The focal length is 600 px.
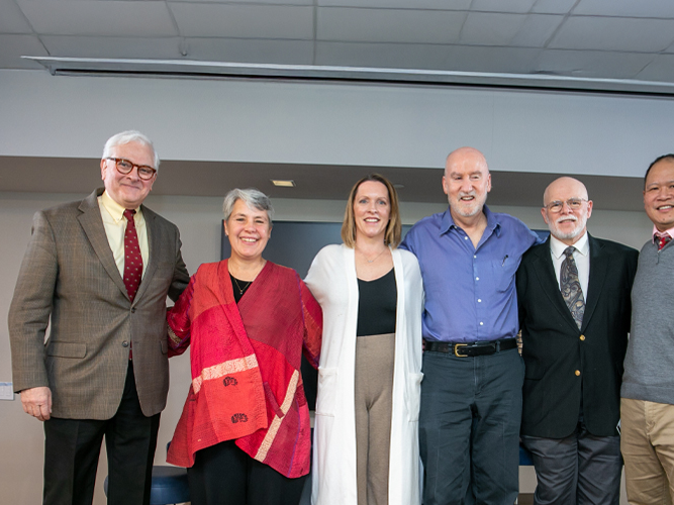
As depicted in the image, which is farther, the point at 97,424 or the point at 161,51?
the point at 161,51

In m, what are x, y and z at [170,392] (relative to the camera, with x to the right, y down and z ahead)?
(-1.16, 0.98, 4.29)

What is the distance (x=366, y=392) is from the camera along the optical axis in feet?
7.21

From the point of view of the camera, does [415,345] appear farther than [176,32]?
No

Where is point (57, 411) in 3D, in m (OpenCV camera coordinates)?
(-0.97, 0.55, 2.15)

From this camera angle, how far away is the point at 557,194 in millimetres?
2421

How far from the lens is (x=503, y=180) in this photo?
364 centimetres

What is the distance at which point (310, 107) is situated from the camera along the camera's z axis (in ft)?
11.3

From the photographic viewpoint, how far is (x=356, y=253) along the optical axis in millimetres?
2351

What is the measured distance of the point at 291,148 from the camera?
3434mm

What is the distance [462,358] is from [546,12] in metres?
1.59

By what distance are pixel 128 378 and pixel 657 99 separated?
3.22m

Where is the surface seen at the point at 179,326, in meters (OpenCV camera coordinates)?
(-0.60, 0.29, 2.35)

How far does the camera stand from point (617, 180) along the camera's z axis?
3510mm

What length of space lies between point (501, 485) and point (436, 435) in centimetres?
31

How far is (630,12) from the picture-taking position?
2612 mm

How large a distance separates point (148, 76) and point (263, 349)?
2.02 metres

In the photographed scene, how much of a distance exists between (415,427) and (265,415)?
56 centimetres

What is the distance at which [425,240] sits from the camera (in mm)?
2462

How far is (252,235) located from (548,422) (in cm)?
133

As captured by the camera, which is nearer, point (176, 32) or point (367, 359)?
point (367, 359)
